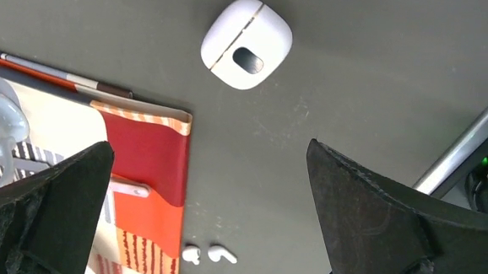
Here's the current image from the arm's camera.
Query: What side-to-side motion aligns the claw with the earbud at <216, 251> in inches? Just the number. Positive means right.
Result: 0.1
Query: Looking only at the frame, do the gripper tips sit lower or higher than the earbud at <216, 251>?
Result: higher
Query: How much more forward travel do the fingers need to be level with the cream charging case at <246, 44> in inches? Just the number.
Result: 2.5
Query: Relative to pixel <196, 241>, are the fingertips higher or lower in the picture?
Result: higher
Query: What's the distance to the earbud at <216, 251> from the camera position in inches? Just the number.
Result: 13.4
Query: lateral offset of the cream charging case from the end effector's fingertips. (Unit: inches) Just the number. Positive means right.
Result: 0.8
